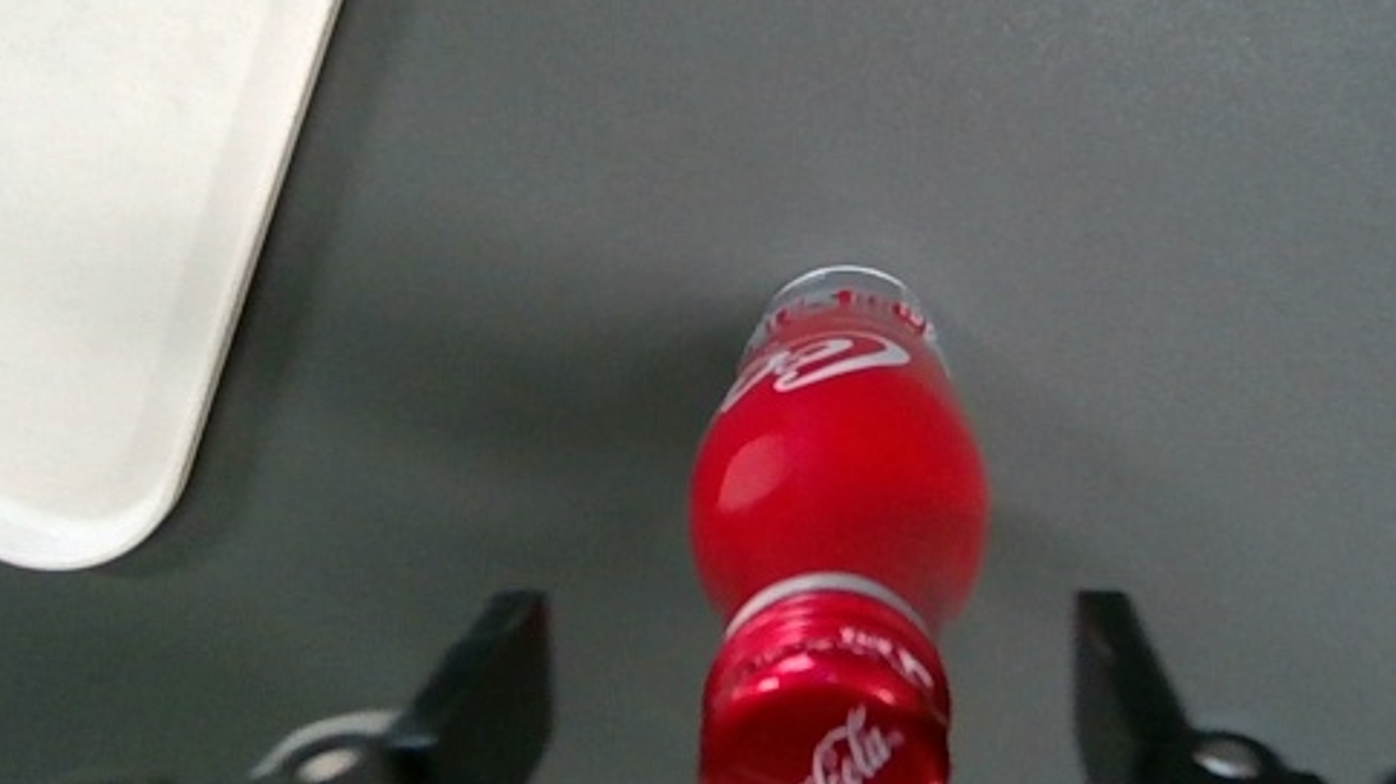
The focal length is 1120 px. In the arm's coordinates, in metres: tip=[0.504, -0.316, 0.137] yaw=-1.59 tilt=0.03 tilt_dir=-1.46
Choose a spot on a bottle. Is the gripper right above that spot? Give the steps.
Bottle: at (835, 482)
Spot straight below the gripper: (797, 628)
Error right in the picture ≈ 0.006 m
Error up in the picture ≈ 0.023 m
Picture right, in the arm's axes = (cos(yaw), sin(yaw)) = (cos(-1.59), sin(-1.59)) = (-0.019, -1.000)
Picture up, in the arm's axes = (-sin(yaw), cos(yaw)) = (1.000, -0.019)
Move = error right × picture right + error up × picture up = 0.006 × (-0.019, -1.000) + 0.023 × (1.000, -0.019) = (0.023, -0.006) m
Goal = tip + move = (0.504, -0.316) + (0.023, -0.006) = (0.527, -0.322) m
Distance to move = √(0.023² + (-0.006)²) = 0.024 m
Lined up (within 0.02 m)? 0.024 ≥ 0.02, so no
